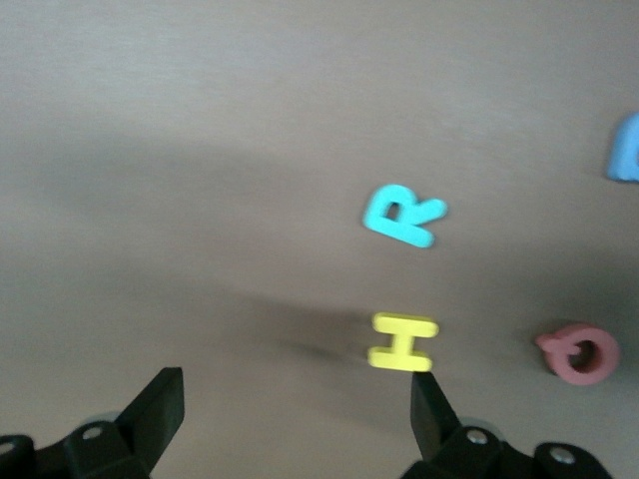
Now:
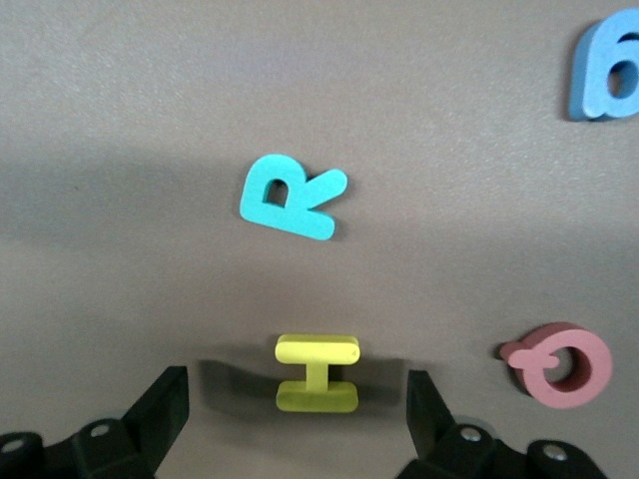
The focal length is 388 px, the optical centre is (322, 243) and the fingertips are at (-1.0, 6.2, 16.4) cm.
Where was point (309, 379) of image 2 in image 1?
[396, 345]
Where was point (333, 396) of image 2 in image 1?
[413, 359]
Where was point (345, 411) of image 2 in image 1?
[421, 370]
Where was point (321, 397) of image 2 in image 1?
[404, 359]
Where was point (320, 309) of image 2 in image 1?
[410, 295]
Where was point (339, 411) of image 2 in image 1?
[416, 370]
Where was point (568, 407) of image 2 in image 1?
[583, 384]
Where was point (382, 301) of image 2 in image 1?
[456, 294]
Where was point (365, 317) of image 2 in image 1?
[442, 304]
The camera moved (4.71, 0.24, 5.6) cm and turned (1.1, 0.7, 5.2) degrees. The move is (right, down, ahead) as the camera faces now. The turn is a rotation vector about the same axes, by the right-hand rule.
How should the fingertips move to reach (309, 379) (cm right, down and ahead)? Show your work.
In image 1: (396, 345)
Lens distortion: small
Without the rotation = (396, 345) rotated by (-1.1, -0.7, -5.2) degrees = (401, 346)
Disparity in x = 401 − 309 = 92 px
Pixels from centre = 401 − 322 = 79 px
Depth = (focal length × move right − pixels from centre × move ahead) / disparity = (388 × 4.71 − 79 × 5.6) / 92 = (1827.48 − 442.4) / 92 = 1385.08 / 92 = 15.1 cm
Right of the camera = (x − centre x) × depth / focal length = (309 − 322) × 15.1 / 388 = -0.5 cm
Down from the camera = (y − centre y) × depth / focal length = (379 − 243) × 15.1 / 388 = 5.3 cm
From the fingertips = (right, down, depth) − fingertips = (-0.5, 5.3, 15.1) − (-1.0, 6.2, 16.4) = (0.5, -0.9, -1.3) cm
Between the fingers? maybe
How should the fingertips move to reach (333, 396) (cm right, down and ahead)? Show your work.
In image 1: (413, 359)
Lens distortion: small
Without the rotation = (413, 359) rotated by (-1.1, -0.7, -5.2) degrees = (419, 358)
Disparity in x = 419 − 333 = 86 px
Pixels from centre = 419 − 322 = 97 px
Depth = (focal length × move right − pixels from centre × move ahead) / disparity = (388 × 4.71 − 97 × 5.6) / 86 = (1827.48 − 543.2) / 86 = 1284.28 / 86 = 14.9 cm
Right of the camera = (x − centre x) × depth / focal length = (333 − 322) × 14.9 / 388 = 0.4 cm
Down from the camera = (y − centre y) × depth / focal length = (396 − 243) × 14.9 / 388 = 5.9 cm
From the fingertips = (right, down, depth) − fingertips = (0.4, 5.9, 14.9) − (-1.0, 6.2, 16.4) = (1.4, -0.3, -1.5) cm
Between the fingers? yes
